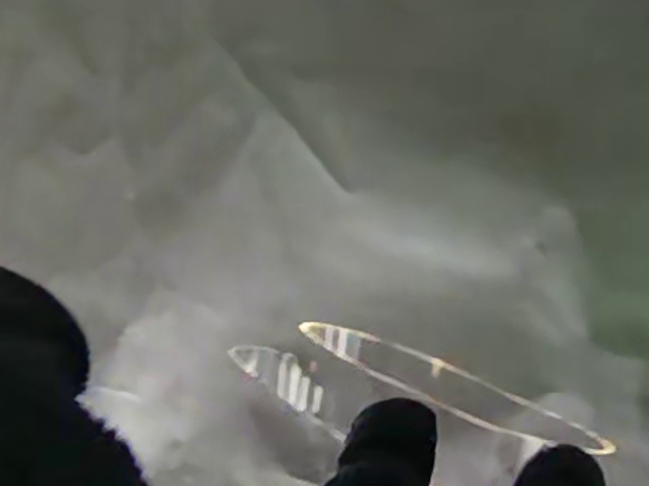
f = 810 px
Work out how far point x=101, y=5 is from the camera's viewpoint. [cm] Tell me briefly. Estimated at 102.4cm.
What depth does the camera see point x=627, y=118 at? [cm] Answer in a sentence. The depth is 64.9cm.
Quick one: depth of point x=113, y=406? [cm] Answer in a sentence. That's 112.2cm.
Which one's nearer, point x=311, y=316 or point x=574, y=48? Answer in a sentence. That's point x=574, y=48.
